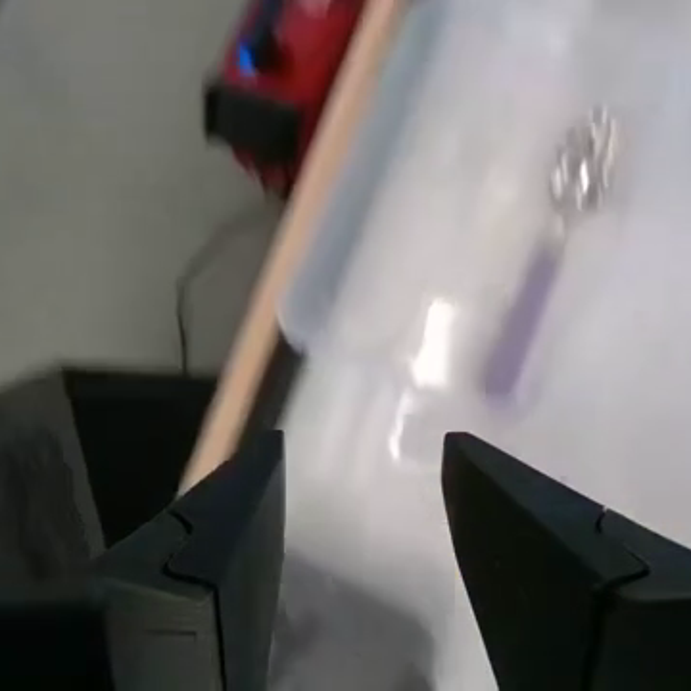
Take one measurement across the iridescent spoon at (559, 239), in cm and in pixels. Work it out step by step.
Actual size ≈ 17.6 cm
Edges: (506, 395), (604, 108)
Size in pixels = √((604 − 506)² + (395 − 108)²) = 303 px
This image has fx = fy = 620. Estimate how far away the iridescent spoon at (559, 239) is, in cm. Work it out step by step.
Depth = focal length × actual size ÷ size in pixels = 620 × 17.6 ÷ 303 = 36.0 cm
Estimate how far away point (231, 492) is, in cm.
8.0
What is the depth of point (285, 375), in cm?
38.9
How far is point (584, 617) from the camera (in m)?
0.062
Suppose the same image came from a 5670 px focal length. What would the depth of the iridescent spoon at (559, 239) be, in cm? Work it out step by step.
Depth = focal length × actual size ÷ size in pixels = 5670 × 17.6 ÷ 303 = 329.3 cm
